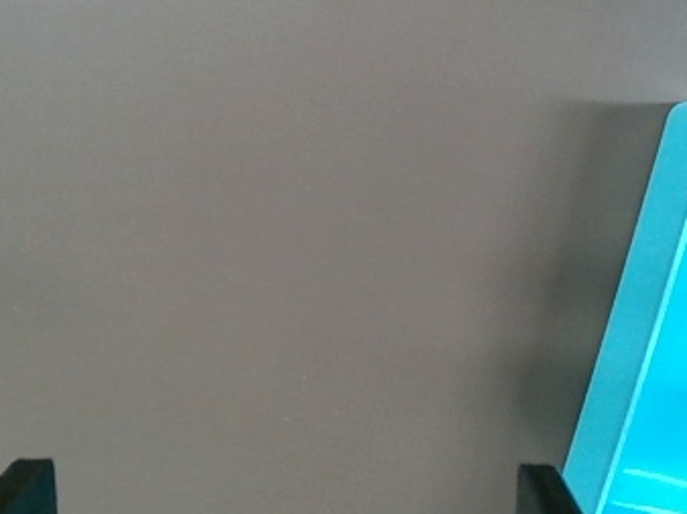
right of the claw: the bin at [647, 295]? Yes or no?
yes
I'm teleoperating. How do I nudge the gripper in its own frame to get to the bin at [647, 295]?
19.7 cm to the right, 3.7 cm down and 30.9 cm forward
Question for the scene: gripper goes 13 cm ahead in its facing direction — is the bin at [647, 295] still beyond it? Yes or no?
yes
